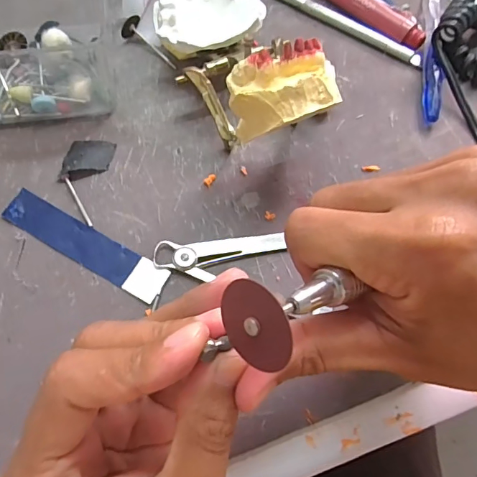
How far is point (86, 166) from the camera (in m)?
0.254
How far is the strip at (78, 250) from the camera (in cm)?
24.1
